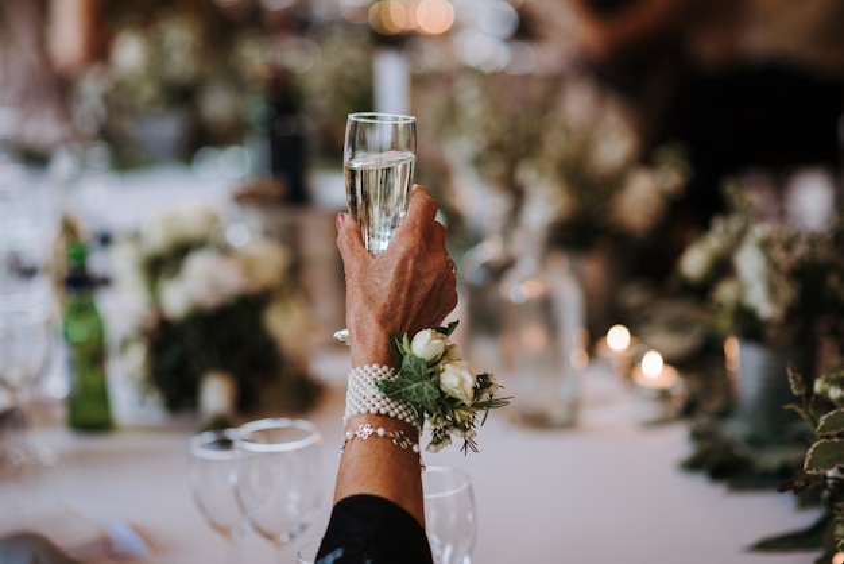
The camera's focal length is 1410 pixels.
[request] What's the 3D distance the champagne flute located at x=378, y=177 to the vase located at x=542, y=336?
[reply] Approx. 2.3 ft.
[request] How far off is the green bottle from whoever took this picture?
[reply] Approx. 5.8 ft.
[request] Depth estimate for the vase located at x=542, y=336, please.
[reply] Approx. 5.8 ft.
[request] Where along the depth axis is the pearl bracelet located at x=383, y=435, counting from the camera?
[reply] Approx. 3.6 ft.
[request] depth from camera for the champagne flute located at x=378, y=177
[reply] Approx. 3.7 ft.
